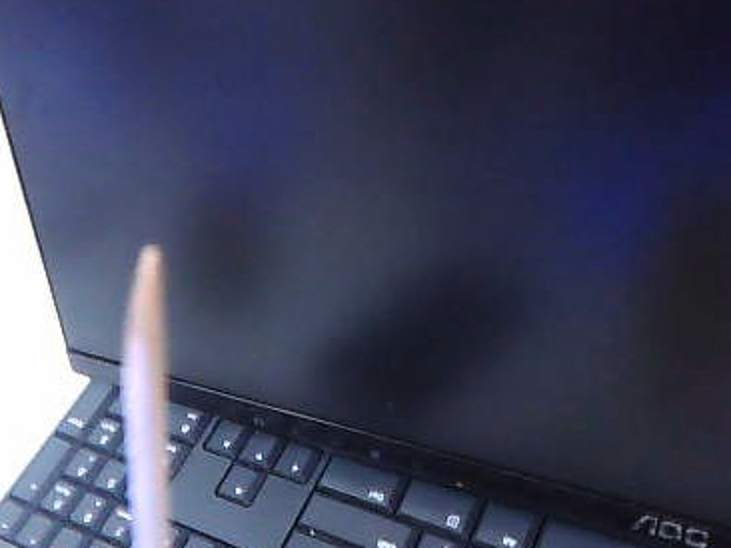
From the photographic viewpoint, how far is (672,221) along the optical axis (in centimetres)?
26.1

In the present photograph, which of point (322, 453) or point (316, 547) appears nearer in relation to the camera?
point (316, 547)

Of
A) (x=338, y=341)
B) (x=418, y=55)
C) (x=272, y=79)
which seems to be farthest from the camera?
(x=338, y=341)

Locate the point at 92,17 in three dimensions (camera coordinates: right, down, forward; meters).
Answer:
(-0.094, -0.088, 0.314)

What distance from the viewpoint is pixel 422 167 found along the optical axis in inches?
11.29

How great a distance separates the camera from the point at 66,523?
1.335ft

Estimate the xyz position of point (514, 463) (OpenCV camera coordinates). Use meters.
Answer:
(0.054, 0.069, 0.335)

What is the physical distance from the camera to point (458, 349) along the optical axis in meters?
0.318

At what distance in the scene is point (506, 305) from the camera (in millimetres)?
300

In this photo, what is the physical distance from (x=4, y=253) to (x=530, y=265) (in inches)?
14.81

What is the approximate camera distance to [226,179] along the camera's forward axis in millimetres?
324

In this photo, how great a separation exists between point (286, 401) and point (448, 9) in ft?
0.585

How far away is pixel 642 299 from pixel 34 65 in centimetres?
23.0

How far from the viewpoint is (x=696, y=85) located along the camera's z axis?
24.0 centimetres

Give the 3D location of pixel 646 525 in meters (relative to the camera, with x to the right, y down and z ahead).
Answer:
(0.097, 0.087, 0.319)

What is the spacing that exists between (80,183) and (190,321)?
0.071 meters

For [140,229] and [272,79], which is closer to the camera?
[272,79]

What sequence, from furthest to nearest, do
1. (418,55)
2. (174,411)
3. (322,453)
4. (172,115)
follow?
1. (174,411)
2. (322,453)
3. (172,115)
4. (418,55)

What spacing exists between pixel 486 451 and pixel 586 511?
40 mm

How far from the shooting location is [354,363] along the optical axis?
34.4cm

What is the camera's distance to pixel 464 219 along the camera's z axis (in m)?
0.289

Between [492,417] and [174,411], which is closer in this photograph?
[492,417]

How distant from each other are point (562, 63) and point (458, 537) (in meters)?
0.197
